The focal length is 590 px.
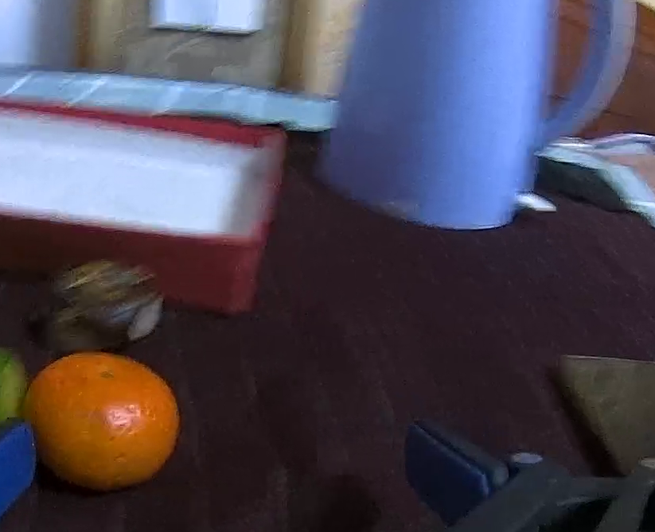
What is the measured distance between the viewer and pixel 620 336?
29.9 centimetres

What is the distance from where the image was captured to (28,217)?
21.8cm

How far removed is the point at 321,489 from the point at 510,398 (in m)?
0.098

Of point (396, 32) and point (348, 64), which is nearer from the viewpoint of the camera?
point (396, 32)

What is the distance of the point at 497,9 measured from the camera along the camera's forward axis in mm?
350

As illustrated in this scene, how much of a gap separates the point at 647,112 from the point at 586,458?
1484mm

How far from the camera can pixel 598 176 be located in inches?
22.02

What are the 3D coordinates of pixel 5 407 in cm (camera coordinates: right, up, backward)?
(-8.7, -3.9, -14.3)

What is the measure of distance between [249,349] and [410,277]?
116 mm

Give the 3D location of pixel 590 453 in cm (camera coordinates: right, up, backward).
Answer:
(10.4, -7.0, -20.6)

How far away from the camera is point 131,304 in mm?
207

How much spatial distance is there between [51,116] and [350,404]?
0.315 meters

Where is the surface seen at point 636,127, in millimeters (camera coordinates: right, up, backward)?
(827, 358, -1391)

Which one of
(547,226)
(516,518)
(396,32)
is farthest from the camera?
(547,226)

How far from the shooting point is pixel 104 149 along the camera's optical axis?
15.47 inches

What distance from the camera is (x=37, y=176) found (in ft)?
1.122

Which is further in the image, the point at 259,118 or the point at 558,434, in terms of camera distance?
the point at 259,118

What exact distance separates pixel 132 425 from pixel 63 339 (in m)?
0.075

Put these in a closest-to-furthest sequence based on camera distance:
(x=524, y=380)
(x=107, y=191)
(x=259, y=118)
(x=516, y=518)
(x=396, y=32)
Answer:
(x=516, y=518) < (x=524, y=380) < (x=107, y=191) < (x=396, y=32) < (x=259, y=118)

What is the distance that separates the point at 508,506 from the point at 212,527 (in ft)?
0.314

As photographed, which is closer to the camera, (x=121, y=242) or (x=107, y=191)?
(x=121, y=242)

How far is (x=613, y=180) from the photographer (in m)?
0.588

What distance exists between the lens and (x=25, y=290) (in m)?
0.230
